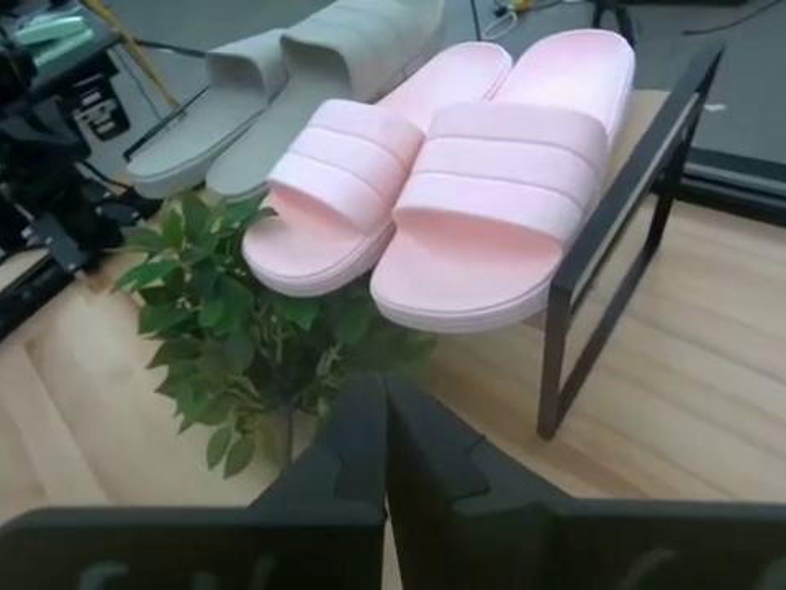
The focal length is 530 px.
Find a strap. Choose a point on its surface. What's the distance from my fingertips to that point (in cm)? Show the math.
Where the fingertips would meet: pixel (385, 389), depth ≈ 10.9 cm
Strap: pixel (344, 166), depth ≈ 32.1 cm
Forward = object depth - fingertip depth = 32.1 - 10.9 = 21.2 cm
Right of the fingertips ≈ -0.4 cm
Down from the fingertips ≈ -9.9 cm
Total distance = sqrt(forward^2 + right^2 + down^2) = sqrt(21.2^2 + (-0.4)^2 + (-9.9)^2) = 23.4 cm
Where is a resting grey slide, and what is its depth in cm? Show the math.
Position in the image: (169, 164)
Edge pixels: (142, 194), (278, 30)
Size in the image = sqrt((278 - 142)^2 + (194 - 30)^2) = 213 px
True size ≈ 19.3 cm
Distance from the camera = focal length * true size / size in the image = 530 * 19.3 / 213 = 48.0 cm
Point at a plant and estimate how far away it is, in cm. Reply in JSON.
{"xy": [261, 353], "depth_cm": 35.7}
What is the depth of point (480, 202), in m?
0.269
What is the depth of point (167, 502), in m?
0.450
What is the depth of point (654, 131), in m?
0.280
